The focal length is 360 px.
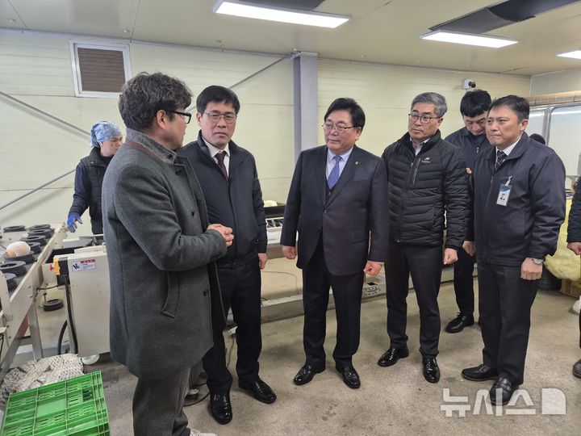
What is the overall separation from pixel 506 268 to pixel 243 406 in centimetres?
167

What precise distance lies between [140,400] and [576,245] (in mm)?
2630

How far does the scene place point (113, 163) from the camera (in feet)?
3.88

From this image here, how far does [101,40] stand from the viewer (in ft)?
13.7

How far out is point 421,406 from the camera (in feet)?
6.77

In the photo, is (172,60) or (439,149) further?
(172,60)

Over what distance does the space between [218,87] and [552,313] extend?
342 cm

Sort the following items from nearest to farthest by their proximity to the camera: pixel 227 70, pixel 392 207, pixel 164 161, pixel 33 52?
pixel 164 161 < pixel 392 207 < pixel 33 52 < pixel 227 70

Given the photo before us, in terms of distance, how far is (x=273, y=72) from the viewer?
525 centimetres

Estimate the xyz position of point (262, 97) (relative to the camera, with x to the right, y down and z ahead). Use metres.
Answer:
(-0.40, -1.75, 5.24)

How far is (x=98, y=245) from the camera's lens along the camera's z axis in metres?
2.45

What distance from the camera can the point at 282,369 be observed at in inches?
96.0

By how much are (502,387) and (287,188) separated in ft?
13.2

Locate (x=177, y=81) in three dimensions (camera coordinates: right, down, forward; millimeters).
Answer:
(-391, -473, 1256)

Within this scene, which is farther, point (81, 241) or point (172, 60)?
point (172, 60)

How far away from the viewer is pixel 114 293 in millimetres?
1280

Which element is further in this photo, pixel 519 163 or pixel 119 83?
pixel 119 83

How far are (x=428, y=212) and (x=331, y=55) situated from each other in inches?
158

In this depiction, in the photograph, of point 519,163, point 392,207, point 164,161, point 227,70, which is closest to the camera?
point 164,161

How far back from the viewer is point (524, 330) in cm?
201

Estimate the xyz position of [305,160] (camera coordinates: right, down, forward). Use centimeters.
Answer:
(9, -35, 220)

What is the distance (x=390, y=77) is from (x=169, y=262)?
5.94 metres

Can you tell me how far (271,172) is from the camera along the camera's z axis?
5.46 metres
